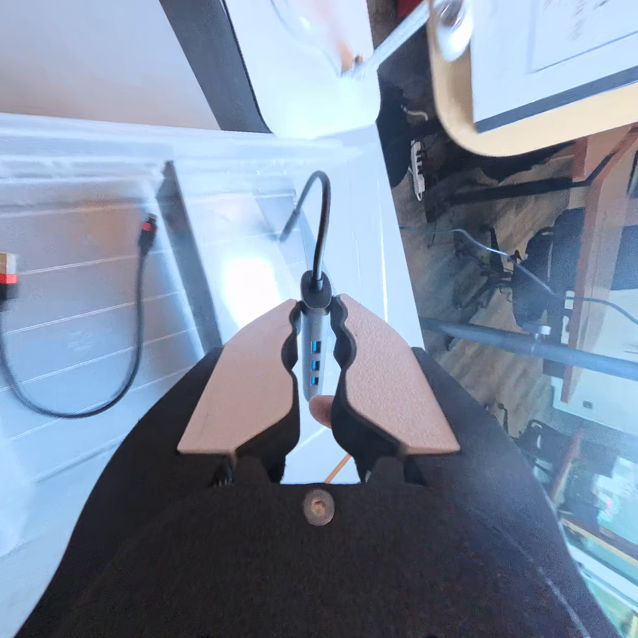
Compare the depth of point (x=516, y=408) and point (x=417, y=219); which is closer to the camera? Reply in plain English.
From the camera's viewpoint, the closer of point (x=516, y=408) and point (x=417, y=219) is point (x=417, y=219).

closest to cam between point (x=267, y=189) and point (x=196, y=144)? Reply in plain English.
Depth-wise, of point (x=267, y=189) and point (x=196, y=144), the nearer is point (x=196, y=144).

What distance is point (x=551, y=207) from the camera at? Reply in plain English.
The range from the camera to point (x=551, y=207) is 299 cm.

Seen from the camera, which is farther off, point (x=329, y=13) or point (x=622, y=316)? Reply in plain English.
Checking point (x=329, y=13) against point (x=622, y=316), the farther from the camera turns out to be point (x=622, y=316).

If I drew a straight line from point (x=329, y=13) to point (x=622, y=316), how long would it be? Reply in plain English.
Straight-line distance, point (x=329, y=13) to point (x=622, y=316): 521 cm.

